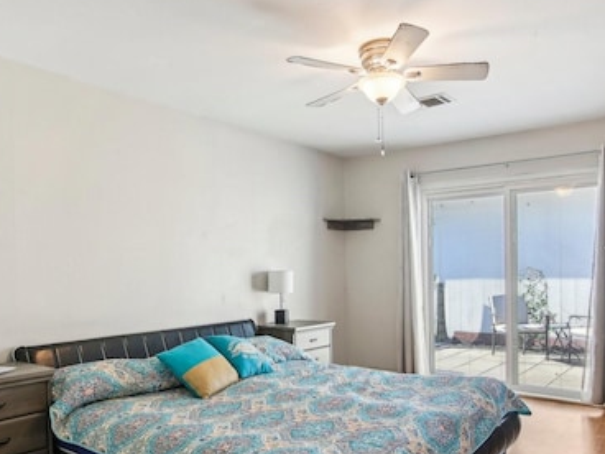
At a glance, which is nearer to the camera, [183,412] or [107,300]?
[183,412]

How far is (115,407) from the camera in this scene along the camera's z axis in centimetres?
270

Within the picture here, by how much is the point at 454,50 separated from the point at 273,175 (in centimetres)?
239

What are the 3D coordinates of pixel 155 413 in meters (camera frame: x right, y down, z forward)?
(-0.75, 0.95, 2.59)

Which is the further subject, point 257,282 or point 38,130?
point 257,282

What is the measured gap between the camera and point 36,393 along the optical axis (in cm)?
274

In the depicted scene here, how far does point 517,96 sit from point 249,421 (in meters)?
3.15

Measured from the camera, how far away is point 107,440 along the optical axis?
2.46 meters

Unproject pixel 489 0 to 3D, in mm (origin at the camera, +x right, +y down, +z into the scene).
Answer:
(898, -1079, 2684)

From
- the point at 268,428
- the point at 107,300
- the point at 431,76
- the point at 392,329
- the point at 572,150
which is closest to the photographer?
the point at 268,428

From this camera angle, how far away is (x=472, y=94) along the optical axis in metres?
4.11

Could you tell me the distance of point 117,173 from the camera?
3822 mm

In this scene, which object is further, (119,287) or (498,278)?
(498,278)

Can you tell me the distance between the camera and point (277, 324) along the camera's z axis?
15.8 feet

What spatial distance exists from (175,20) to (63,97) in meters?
1.19

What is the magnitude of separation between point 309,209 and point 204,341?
250 centimetres

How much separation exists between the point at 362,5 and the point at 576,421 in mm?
3604

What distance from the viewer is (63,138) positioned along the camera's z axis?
138 inches

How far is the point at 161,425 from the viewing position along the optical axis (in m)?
2.43

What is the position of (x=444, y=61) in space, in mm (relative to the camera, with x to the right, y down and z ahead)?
(874, -1006, 3389)

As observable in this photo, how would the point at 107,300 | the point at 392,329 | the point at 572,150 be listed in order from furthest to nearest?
the point at 392,329, the point at 572,150, the point at 107,300

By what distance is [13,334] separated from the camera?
3129 mm

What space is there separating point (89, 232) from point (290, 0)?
6.67 ft
